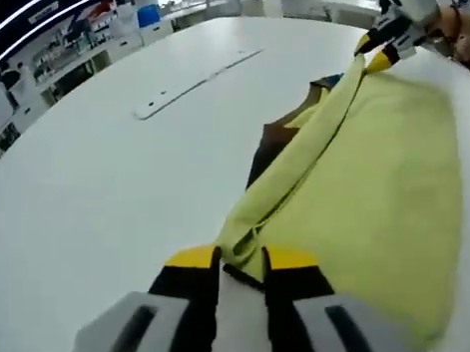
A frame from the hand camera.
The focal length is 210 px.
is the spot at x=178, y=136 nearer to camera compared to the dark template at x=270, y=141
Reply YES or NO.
NO
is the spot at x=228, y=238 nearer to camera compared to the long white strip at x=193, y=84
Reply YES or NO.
YES
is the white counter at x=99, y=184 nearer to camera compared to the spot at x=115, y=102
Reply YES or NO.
YES
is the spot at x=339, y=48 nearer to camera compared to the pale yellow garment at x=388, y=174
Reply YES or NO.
NO
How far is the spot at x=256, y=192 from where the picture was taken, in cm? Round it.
Approximately 15 centimetres
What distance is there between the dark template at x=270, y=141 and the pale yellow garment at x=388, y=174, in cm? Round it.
Approximately 12 centimetres
